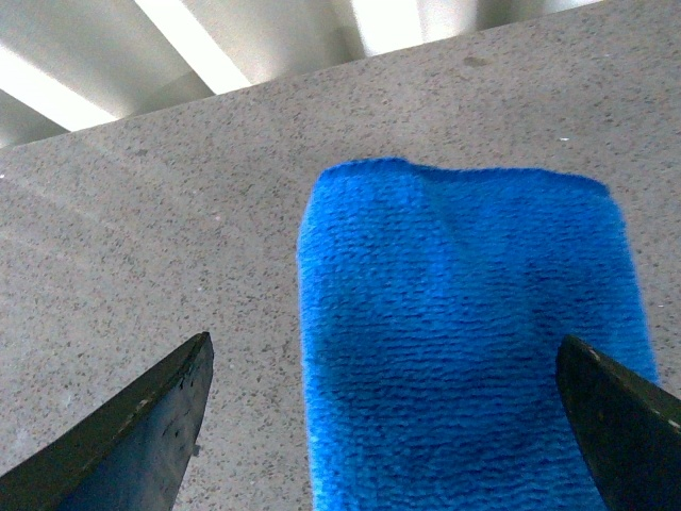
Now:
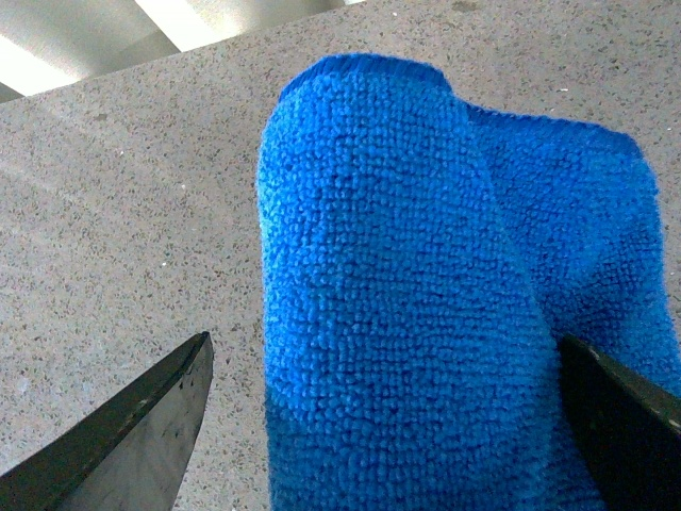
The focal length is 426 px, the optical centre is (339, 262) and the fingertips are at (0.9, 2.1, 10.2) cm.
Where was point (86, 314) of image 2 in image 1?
[127, 333]
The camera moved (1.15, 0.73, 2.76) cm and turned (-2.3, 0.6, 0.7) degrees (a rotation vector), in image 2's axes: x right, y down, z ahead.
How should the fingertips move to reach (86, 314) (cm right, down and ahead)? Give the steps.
Match in image 1: (127, 333)
Lens distortion: small
Without the rotation = (127, 333) rotated by (2.3, -0.6, -0.7) degrees = (123, 318)
Disparity in x = 123 - 86 = 37 px
Pixels from centre = 123 - 339 = -216 px
Depth = (focal length * move right - pixels from centre * move ahead) / disparity = (426 * 1.15 - (-216) * 2.76) / 37 = (489.9 - (-596.16)) / 37 = 1086.06 / 37 = 29.4 cm
Right of the camera ≈ -17.6 cm
Down from the camera ≈ 3.7 cm
Offset = (right, down, depth) - fingertips = (-17.6, 3.7, 29.4) - (0.9, 2.1, 10.2) = (-18.5, 1.6, 19.2) cm
Between the fingers? no
